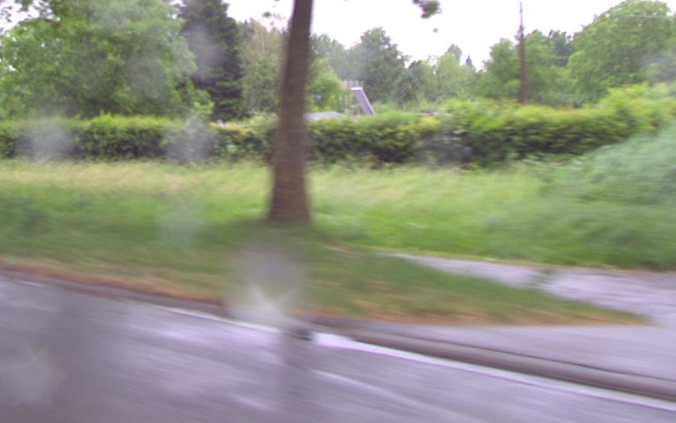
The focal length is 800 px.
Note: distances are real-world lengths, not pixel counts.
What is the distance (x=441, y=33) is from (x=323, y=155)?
15517mm

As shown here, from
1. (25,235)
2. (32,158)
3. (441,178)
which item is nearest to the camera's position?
(25,235)

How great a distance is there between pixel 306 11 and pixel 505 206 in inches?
410

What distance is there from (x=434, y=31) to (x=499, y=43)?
38.1 meters

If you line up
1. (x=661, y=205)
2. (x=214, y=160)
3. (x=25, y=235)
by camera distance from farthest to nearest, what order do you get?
(x=214, y=160) > (x=661, y=205) > (x=25, y=235)

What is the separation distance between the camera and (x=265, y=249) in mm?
9128

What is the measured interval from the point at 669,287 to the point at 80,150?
84.1ft

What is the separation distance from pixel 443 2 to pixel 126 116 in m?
26.9

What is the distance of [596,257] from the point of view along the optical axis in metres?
14.6

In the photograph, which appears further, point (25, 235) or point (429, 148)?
point (429, 148)

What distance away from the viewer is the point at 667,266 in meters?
14.2

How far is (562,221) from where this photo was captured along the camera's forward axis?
16793mm

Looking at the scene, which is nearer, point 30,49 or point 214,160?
point 214,160

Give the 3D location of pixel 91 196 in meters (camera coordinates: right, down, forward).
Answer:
(-7.60, -0.42, 24.14)

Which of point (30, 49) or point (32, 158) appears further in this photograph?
point (30, 49)

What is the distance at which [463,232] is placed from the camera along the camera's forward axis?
17.9m

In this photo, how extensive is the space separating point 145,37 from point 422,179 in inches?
662

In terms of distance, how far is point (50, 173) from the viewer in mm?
28601

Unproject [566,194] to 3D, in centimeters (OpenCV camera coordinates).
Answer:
(459, -39, 1766)

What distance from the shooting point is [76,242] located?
29.5 feet

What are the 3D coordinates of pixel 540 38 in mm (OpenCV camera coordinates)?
(12204, -10397, 51548)

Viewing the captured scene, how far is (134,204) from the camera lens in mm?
22540

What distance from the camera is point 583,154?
24980 mm
